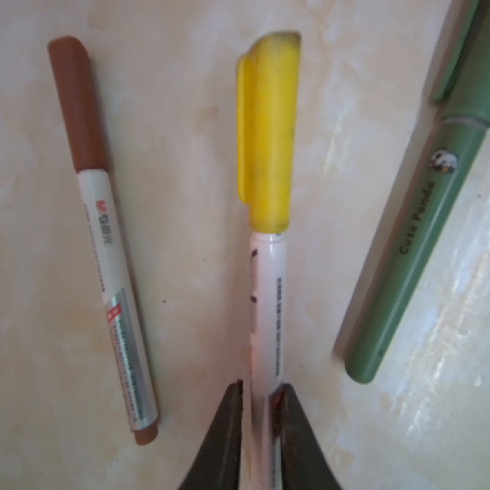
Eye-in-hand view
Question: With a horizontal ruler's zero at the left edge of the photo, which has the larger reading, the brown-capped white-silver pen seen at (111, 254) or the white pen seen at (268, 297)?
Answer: The white pen

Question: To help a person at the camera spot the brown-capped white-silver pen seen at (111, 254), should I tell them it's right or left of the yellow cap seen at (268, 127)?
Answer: Left

